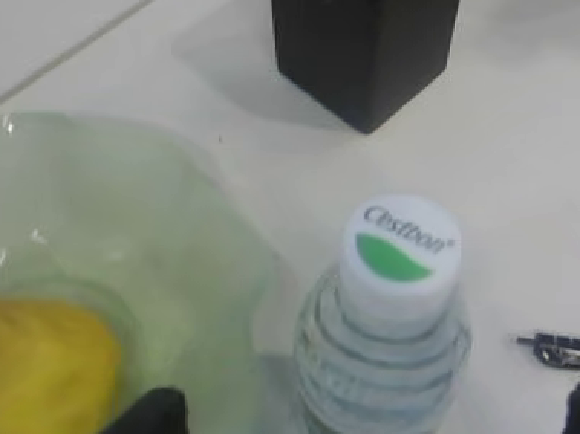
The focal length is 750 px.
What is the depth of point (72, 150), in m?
0.354
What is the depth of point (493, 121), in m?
0.430
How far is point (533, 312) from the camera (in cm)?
37.2
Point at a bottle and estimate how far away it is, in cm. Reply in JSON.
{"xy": [381, 335], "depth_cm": 21.1}
